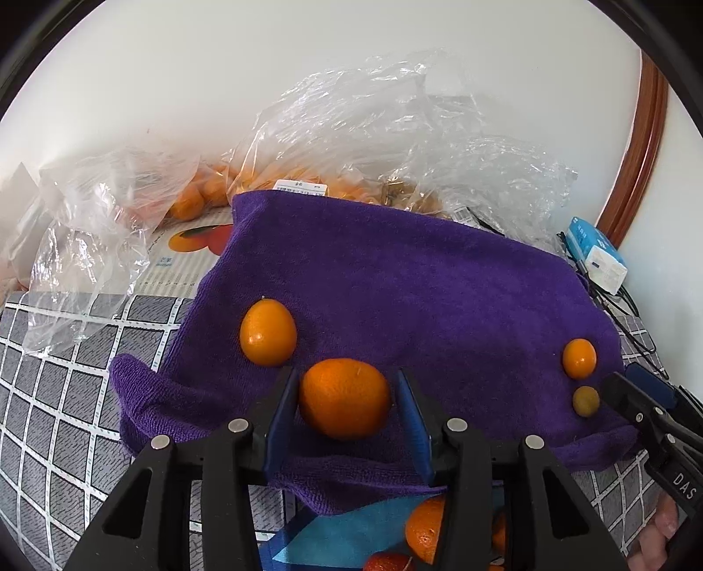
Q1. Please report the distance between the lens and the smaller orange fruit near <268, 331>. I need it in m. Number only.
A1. 0.132

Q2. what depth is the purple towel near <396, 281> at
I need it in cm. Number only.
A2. 21.0

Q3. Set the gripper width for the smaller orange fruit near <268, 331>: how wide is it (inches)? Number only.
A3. 1.2

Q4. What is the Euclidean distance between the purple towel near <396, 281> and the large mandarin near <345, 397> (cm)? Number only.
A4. 13.0

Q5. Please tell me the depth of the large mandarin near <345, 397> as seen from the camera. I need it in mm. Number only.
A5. 98

